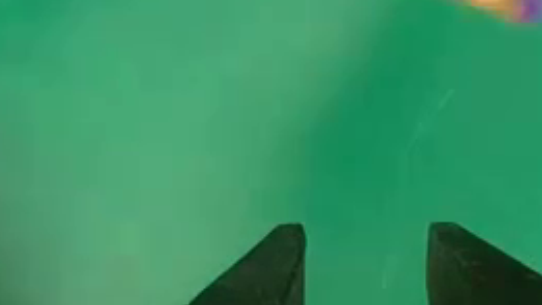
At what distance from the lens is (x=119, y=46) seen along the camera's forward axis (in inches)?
12.32

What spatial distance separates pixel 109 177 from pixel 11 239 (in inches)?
1.85

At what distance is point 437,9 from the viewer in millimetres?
338

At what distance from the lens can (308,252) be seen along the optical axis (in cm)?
29.2

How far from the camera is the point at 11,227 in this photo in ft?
0.926

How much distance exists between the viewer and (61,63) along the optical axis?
1.008 ft

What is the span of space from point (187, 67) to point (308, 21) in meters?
0.064

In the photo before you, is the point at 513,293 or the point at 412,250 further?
the point at 412,250

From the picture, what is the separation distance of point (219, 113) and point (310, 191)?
0.180ft

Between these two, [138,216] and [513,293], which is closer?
[513,293]

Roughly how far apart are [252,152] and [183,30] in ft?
0.225

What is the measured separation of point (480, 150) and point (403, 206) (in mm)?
48

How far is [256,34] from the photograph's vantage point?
322 millimetres

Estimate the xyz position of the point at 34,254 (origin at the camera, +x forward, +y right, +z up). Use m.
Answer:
(0.280, -0.098, -0.042)

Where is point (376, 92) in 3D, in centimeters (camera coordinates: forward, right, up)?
(31.9, 5.0, 2.9)

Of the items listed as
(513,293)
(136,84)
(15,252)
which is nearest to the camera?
(513,293)

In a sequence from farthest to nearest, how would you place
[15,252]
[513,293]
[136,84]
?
[136,84] → [15,252] → [513,293]

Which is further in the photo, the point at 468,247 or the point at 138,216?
the point at 138,216

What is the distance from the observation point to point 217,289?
0.077 m

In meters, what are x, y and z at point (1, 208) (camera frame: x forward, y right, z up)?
(0.284, -0.114, -0.023)

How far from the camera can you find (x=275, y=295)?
0.077 meters

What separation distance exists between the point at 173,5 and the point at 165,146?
7.2cm

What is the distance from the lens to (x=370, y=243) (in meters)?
0.296
